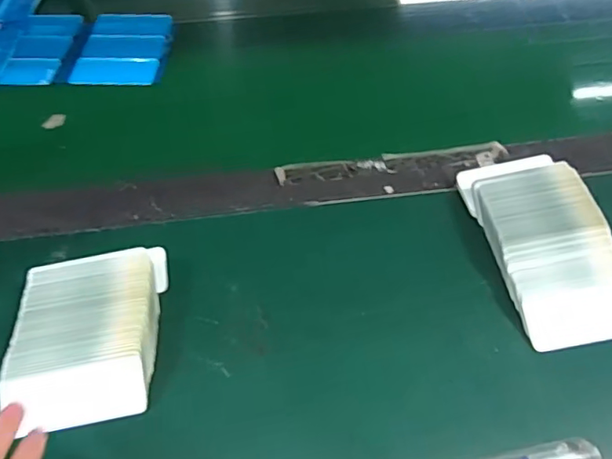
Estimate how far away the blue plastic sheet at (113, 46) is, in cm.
55.7
